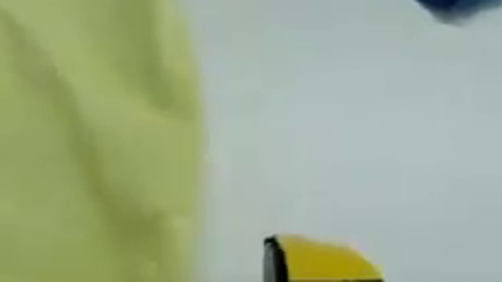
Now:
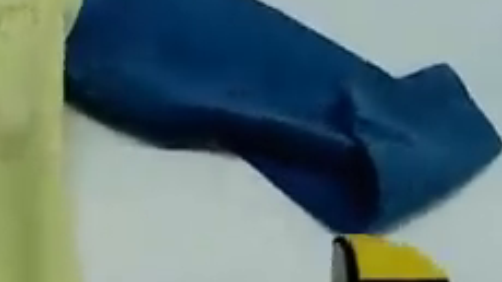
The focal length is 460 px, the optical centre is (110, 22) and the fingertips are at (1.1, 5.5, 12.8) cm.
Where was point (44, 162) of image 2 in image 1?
out of view
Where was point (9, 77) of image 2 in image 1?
out of view
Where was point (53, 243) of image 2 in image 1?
[164, 14]
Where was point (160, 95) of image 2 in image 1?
out of view
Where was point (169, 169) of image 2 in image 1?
out of view
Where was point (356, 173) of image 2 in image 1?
out of view
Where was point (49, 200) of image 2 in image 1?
out of view
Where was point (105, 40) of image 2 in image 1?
out of view
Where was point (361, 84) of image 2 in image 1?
out of view
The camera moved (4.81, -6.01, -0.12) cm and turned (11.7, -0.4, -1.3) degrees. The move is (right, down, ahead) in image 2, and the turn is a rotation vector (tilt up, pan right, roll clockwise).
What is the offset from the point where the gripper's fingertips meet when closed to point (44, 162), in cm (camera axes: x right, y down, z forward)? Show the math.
In image 1: out of view, so can't triangulate
Estimated depth ~ 21.4 cm
Right of the camera ~ -3.2 cm
Down from the camera ~ 6.8 cm
Offset = (right, down, depth) - fingertips = (-3.2, 6.8, 21.4) - (1.1, 5.5, 12.8) = (-4.3, 1.3, 8.6) cm
Is that point where the fingertips would close? no
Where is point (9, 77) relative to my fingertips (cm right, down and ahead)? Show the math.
In image 1: out of view, so can't triangulate
Estimated depth ~ 27.5 cm
Right of the camera ~ -6.2 cm
Down from the camera ~ 3.4 cm
Offset = (right, down, depth) - fingertips = (-6.2, 3.4, 27.5) - (1.1, 5.5, 12.8) = (-7.3, -2.1, 14.7) cm
Is that point where the fingertips would close? no
